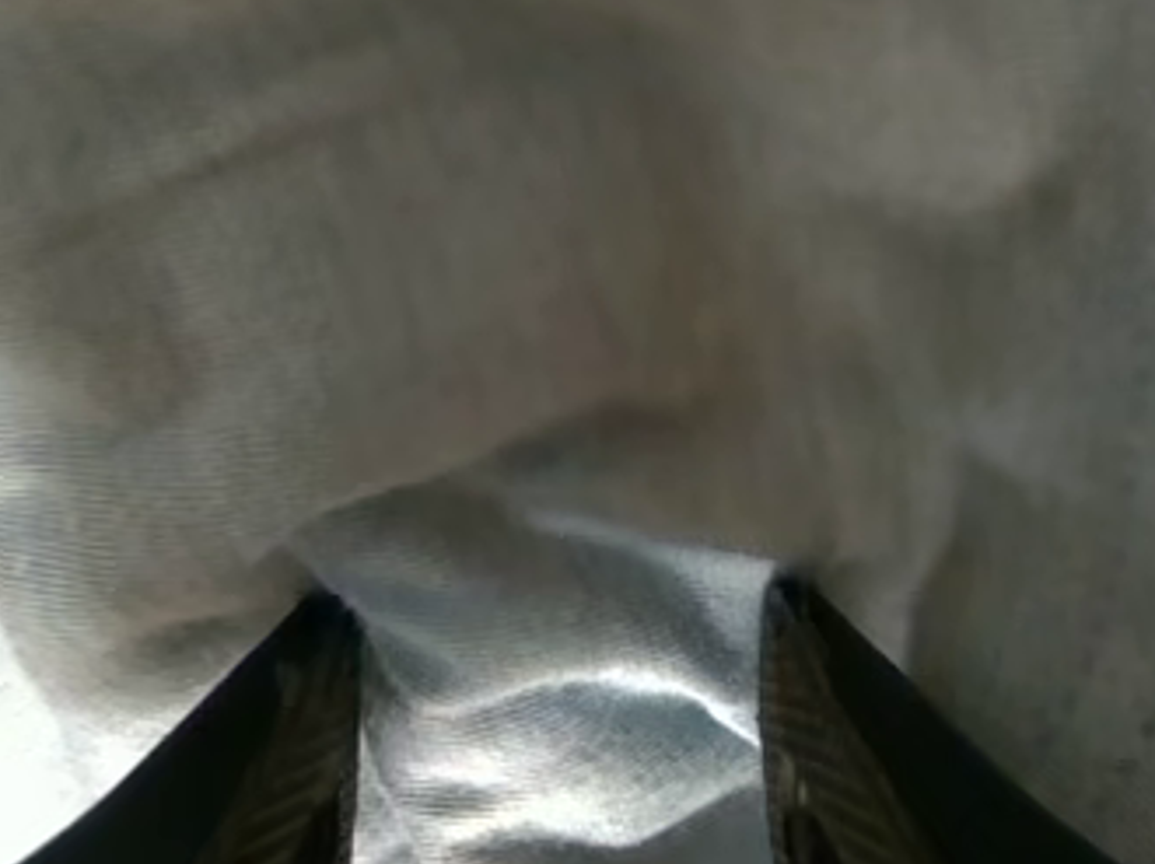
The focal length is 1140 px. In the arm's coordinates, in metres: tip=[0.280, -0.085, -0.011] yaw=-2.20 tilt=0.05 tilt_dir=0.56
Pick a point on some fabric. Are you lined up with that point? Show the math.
Fabric: at (491, 99)
Going straight down, the gripper lands at: (550, 685)
Error right in the picture ≈ -0.004 m
Error up in the picture ≈ 0.050 m
Picture right, in the arm's axes = (cos(yaw), sin(yaw)) = (cos(-2.20), sin(-2.20)) = (-0.589, -0.808)
Picture up, in the arm's axes = (-sin(yaw), cos(yaw)) = (0.808, -0.589)
Move = error right * picture right + error up * picture up = -0.004 * (-0.589, -0.808) + 0.050 * (0.808, -0.589) = (0.043, -0.026) m
Target = tip + move = (0.280, -0.085) + (0.043, -0.026) = (0.323, -0.111) m
Distance to move = sqrt(0.043^2 + (-0.026)^2) = 0.050 m
Lined up (within 0.02 m)? 0.050 >= 0.02, so no
